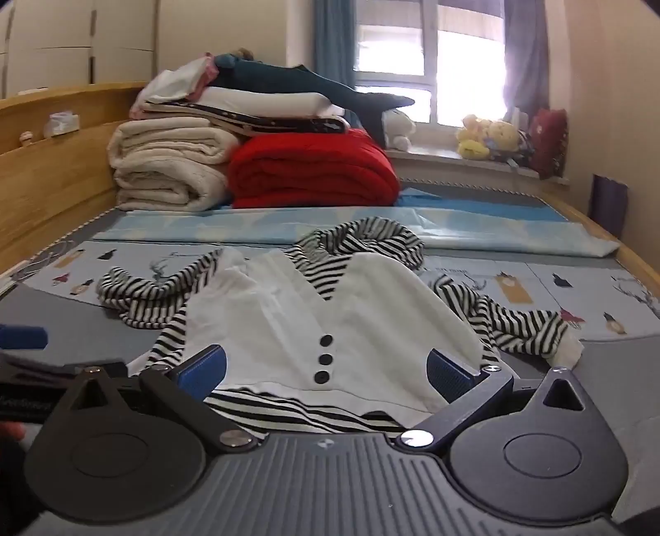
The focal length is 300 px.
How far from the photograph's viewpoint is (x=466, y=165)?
4.403 feet

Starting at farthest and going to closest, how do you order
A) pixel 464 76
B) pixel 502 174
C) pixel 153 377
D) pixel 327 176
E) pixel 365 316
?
1. pixel 464 76
2. pixel 502 174
3. pixel 327 176
4. pixel 365 316
5. pixel 153 377

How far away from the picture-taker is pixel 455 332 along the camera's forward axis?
46.9cm

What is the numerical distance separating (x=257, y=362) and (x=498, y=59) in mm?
2562

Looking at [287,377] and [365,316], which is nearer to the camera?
[287,377]

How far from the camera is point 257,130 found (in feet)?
3.45

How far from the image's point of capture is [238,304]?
0.56m

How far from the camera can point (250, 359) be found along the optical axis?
43.1cm

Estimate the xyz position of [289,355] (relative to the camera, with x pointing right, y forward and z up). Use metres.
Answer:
(-0.052, 0.439, -0.112)

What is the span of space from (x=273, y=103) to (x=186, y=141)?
0.37 m

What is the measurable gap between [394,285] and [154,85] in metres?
1.31

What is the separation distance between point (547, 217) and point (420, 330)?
1000mm

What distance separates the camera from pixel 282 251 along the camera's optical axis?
27.46 inches

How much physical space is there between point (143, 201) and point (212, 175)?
37.8 centimetres

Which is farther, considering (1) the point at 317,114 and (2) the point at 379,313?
(1) the point at 317,114

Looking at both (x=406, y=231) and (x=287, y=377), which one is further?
(x=406, y=231)

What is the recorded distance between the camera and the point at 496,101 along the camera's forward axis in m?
1.80

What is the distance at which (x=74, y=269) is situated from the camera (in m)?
0.73

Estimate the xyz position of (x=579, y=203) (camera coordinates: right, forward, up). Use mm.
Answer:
(1301, 1145, 389)

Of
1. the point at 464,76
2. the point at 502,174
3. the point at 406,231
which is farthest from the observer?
the point at 464,76

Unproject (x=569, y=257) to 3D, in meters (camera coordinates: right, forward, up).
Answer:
(0.751, 0.729, 0.066)

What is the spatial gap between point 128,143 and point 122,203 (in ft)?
0.91

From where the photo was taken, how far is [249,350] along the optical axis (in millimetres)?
450
